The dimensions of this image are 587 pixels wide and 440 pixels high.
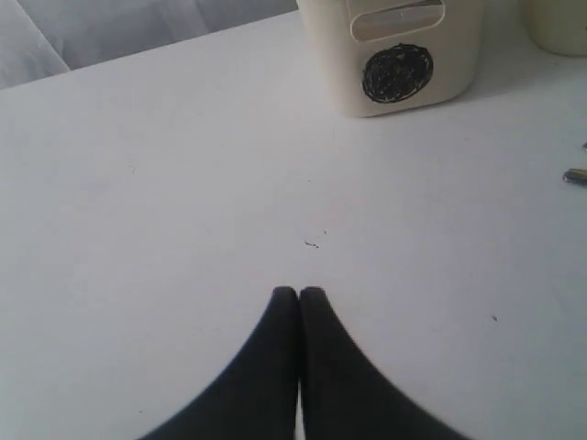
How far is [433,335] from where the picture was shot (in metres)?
0.309

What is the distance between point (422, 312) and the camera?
32.3cm

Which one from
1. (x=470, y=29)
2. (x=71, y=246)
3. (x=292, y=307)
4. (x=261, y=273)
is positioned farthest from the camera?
(x=71, y=246)

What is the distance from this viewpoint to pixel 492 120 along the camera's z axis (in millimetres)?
438

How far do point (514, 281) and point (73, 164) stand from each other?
0.503 metres

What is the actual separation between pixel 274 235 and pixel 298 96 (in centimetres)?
20.9

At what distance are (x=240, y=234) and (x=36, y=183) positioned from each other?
30.5 centimetres

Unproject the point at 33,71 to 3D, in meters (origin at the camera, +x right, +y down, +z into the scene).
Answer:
(-0.462, -0.230, 0.815)

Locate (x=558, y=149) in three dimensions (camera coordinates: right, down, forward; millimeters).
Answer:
(231, -43, 395)

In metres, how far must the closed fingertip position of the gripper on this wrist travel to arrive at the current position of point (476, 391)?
0.213

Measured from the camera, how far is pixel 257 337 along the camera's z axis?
0.295ft

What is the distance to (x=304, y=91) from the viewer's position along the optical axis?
550 millimetres

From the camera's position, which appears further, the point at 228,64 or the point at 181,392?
the point at 228,64

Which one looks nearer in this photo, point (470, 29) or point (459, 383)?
point (459, 383)

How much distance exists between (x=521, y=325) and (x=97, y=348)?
0.318 metres

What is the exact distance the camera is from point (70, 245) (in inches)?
18.28

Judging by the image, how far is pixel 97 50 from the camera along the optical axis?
79.3 centimetres

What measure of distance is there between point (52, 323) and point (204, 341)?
150 mm

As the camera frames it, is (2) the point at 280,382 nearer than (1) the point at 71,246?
Yes

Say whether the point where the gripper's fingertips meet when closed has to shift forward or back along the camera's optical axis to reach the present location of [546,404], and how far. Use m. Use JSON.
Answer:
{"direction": "forward", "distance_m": 0.146}

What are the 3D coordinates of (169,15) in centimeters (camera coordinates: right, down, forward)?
(-20.3, -30.6, 75.3)

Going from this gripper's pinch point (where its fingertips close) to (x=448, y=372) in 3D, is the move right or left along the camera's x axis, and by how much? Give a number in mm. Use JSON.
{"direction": "right", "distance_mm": 99}

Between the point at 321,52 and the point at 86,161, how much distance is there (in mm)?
323

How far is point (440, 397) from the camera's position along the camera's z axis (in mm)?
282

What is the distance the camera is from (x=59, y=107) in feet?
2.234

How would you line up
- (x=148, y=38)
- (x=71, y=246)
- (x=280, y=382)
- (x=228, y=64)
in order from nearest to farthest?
(x=280, y=382) → (x=71, y=246) → (x=228, y=64) → (x=148, y=38)

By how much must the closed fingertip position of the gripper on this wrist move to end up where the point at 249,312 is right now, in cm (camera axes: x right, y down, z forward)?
(-3.5, 5.7, 23.8)
